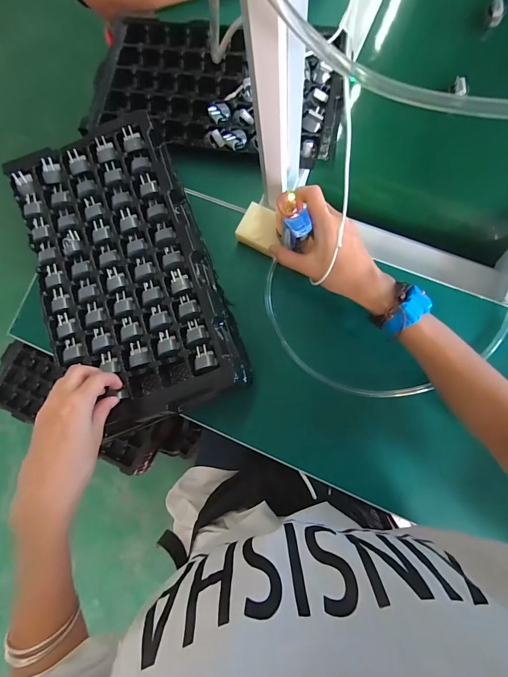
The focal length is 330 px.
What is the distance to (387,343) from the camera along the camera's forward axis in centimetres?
42.0

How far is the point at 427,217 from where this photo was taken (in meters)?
0.579

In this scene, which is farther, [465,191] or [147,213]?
[465,191]

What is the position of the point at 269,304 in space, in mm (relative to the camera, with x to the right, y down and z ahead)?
(21, -45, 443)

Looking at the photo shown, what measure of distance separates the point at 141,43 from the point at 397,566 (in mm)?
703

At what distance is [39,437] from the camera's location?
0.969 feet

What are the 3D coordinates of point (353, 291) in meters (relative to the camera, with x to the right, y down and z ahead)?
(0.110, -0.052, 0.364)

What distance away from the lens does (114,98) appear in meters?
0.492

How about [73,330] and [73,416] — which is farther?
[73,330]

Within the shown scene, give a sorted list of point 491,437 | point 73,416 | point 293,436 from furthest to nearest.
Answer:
point 293,436, point 491,437, point 73,416

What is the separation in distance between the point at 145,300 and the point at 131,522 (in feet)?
3.729

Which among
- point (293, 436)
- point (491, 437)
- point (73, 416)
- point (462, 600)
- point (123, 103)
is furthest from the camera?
point (123, 103)

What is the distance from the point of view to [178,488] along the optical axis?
52.7cm

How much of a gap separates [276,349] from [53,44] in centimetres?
195.2

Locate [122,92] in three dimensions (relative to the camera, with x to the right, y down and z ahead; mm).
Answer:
(-196, -366, 492)

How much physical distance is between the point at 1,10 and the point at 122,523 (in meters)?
2.228

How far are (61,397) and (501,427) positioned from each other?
431 mm

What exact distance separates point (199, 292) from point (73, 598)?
1.038 ft

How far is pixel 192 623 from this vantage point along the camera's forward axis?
0.221 meters

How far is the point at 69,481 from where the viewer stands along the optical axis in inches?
11.12

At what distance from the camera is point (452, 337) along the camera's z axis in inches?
14.09

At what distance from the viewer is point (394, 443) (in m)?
0.416
